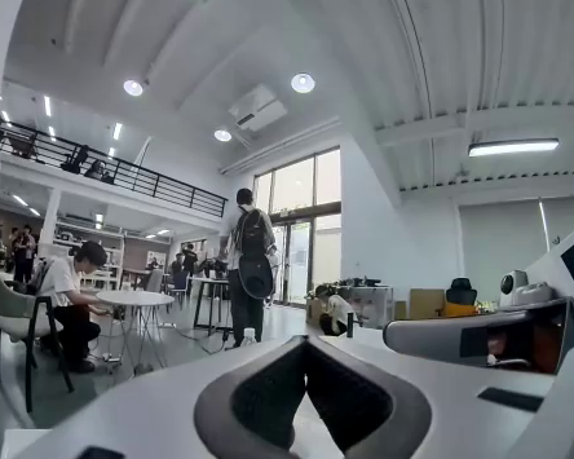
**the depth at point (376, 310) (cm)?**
roughly 288.8 cm

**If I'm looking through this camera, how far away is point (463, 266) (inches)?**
roughly 99.1 in

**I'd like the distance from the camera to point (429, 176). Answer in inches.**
roughly 108.6 in

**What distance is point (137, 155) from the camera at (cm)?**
roughly 446.9 cm

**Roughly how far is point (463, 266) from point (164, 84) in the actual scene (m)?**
roughly 7.289 m

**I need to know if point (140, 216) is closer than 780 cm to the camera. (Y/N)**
Y

